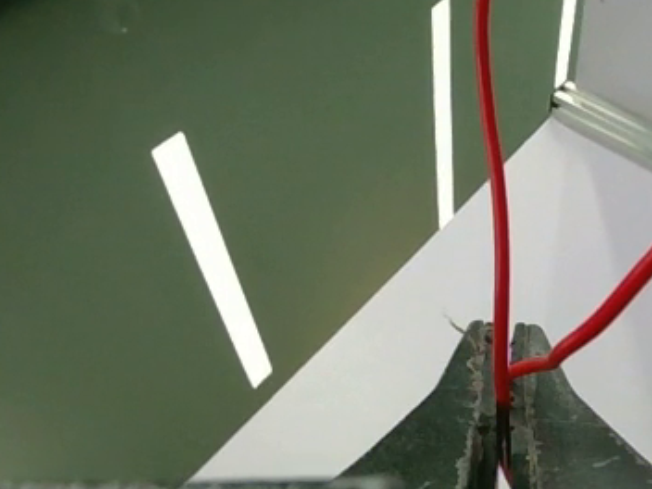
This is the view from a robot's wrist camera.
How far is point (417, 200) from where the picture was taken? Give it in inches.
The distance between the lens and point (417, 200) is 39.4 in.
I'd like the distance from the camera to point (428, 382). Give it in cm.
Along the camera's viewing axis, point (428, 382) is 67.3 cm out.
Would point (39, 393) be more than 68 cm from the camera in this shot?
Yes.
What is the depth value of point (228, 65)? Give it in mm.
Along the camera's viewing axis, point (228, 65) is 1210 mm out.
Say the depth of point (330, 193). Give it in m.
Looking through the camera, point (330, 193) is about 1.027 m away.
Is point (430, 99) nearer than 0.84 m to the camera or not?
No.
